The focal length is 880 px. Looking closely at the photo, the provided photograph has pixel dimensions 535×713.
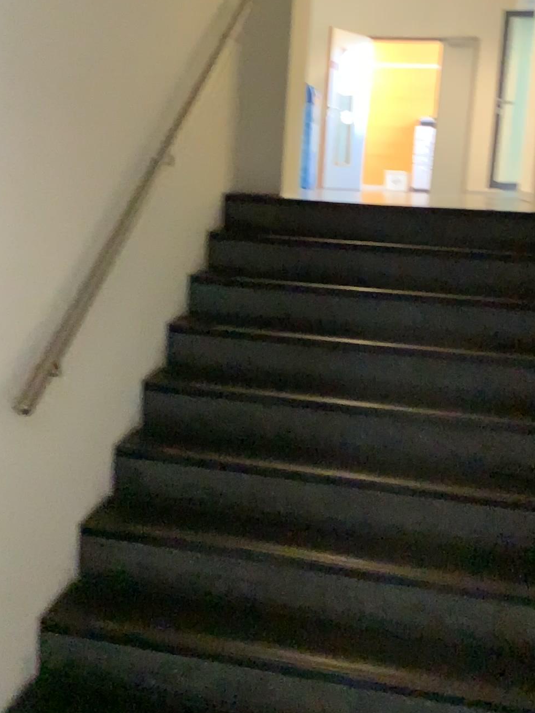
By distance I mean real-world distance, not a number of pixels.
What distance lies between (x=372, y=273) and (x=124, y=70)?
1.51 metres

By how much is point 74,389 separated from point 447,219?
217cm

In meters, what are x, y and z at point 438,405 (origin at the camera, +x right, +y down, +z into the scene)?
(0.60, 0.17, 3.12)

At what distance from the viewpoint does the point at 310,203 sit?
4.18 metres

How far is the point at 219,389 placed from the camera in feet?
10.7

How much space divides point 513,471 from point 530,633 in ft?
1.90

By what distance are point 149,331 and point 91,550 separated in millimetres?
838

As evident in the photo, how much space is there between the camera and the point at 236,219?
3979mm

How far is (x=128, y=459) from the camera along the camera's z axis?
3.00 m

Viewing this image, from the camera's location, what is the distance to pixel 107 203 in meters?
2.60

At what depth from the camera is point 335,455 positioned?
3.00 m

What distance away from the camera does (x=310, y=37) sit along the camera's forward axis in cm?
463

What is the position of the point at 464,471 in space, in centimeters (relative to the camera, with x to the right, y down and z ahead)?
(64, 37, 295)

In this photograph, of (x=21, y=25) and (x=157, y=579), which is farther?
(x=157, y=579)

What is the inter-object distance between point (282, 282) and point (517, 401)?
112 cm

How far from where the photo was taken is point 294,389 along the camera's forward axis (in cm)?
324

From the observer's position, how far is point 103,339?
2.72 m

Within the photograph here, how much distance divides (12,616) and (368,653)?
957 mm

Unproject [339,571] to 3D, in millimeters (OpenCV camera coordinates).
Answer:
(212, 630, 2671)
